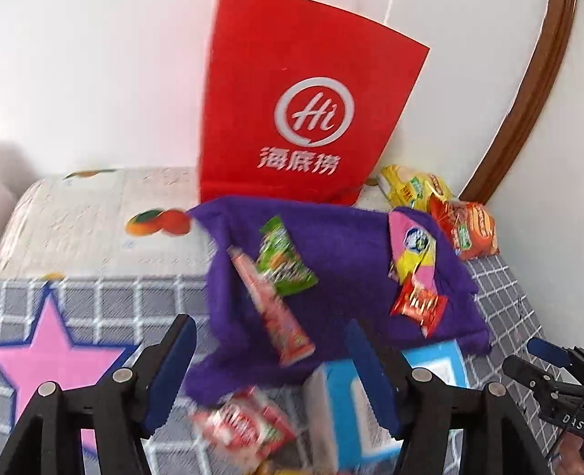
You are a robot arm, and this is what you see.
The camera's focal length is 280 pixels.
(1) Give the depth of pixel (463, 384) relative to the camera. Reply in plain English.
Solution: Pixel (463, 384) lies at roughly 20.7 cm from the camera.
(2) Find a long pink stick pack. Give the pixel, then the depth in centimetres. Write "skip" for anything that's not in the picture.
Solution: (272, 309), 25.2 cm
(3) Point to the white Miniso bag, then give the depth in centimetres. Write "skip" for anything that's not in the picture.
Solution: skip
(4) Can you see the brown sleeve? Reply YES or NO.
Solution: NO
